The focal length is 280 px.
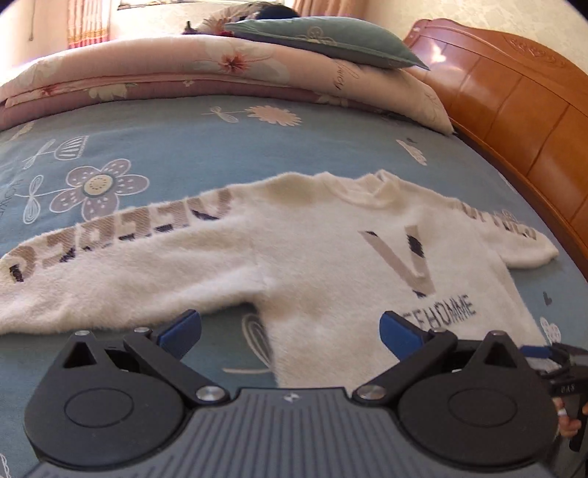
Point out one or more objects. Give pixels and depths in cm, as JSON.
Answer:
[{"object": "pillow", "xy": [323, 40], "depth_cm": 71.5}, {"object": "rolled quilt", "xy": [184, 74], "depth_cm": 63.1}]

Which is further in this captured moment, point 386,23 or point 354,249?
point 386,23

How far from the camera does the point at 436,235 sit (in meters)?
0.408

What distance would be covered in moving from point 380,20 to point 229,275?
7.855 ft

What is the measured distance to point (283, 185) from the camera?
1.258 feet

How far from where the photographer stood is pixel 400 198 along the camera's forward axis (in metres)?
0.450

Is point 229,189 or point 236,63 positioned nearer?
point 229,189

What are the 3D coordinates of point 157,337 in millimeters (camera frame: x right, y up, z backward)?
(-51, -34, -92)

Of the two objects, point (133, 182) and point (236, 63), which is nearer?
point (133, 182)

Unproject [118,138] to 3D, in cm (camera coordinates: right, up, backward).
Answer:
(-35.7, 22.9, -45.3)

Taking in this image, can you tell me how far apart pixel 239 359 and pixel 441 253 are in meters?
0.333

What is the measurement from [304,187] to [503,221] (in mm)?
523

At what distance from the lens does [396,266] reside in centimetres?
34.4

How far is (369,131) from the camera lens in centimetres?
71.4

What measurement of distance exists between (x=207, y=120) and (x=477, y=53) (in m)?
1.302

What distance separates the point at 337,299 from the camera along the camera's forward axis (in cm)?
28.9

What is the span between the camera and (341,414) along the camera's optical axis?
0.052 metres

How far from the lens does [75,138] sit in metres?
0.432
